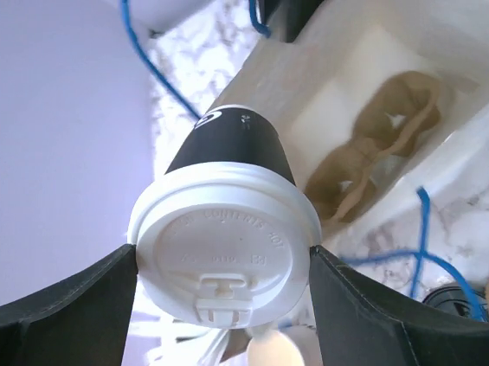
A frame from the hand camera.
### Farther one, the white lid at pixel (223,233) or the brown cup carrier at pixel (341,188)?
The brown cup carrier.

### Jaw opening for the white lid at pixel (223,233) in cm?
~7.7 cm.

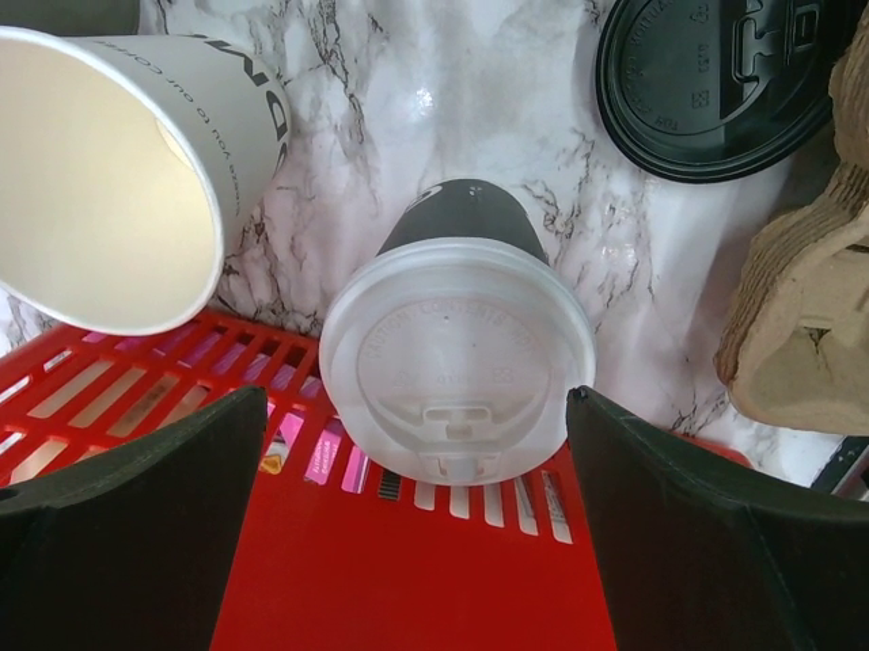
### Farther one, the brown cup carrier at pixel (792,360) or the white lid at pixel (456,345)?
The brown cup carrier.

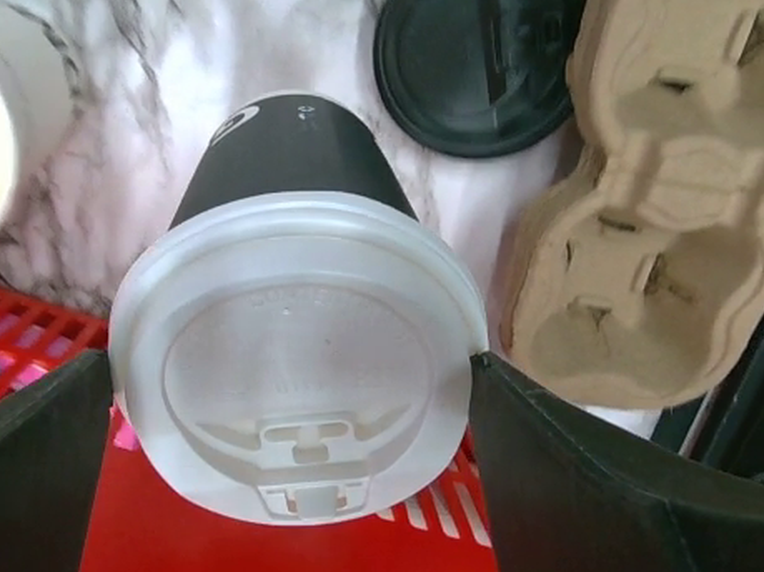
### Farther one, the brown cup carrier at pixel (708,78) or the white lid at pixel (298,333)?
The brown cup carrier.

